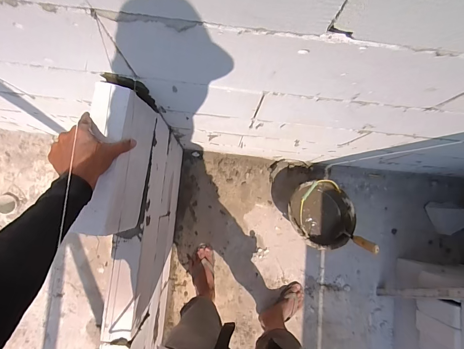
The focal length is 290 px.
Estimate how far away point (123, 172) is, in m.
0.606
